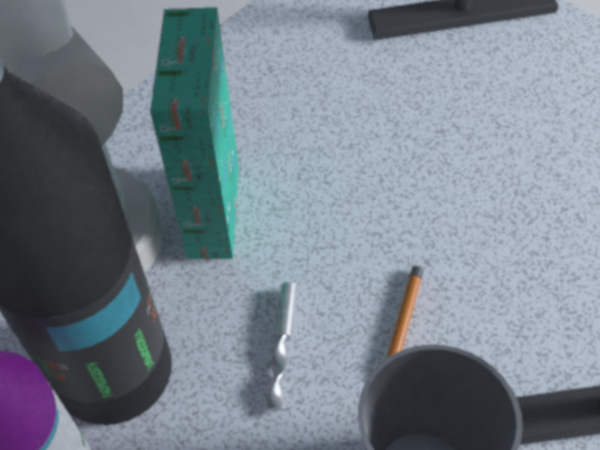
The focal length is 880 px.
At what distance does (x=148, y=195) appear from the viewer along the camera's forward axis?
65.9 centimetres

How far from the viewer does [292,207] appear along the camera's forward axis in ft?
2.27

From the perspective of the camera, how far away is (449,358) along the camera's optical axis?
0.51 metres

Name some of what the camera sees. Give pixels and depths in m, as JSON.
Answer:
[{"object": "pen", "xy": [405, 310], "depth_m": 0.627}, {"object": "bottle", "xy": [44, 230], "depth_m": 0.403}]

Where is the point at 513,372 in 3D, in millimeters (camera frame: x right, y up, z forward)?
(145, -101, 608)

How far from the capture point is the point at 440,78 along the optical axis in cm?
76.3

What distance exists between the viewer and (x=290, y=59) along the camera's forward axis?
2.565ft

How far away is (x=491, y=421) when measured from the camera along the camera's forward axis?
1.697 ft

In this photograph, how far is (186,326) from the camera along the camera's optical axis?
0.63m

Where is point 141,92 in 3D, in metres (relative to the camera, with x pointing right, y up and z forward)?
(-0.138, 0.115, 0.766)

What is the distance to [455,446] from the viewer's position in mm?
571

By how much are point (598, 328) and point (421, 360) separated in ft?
0.57
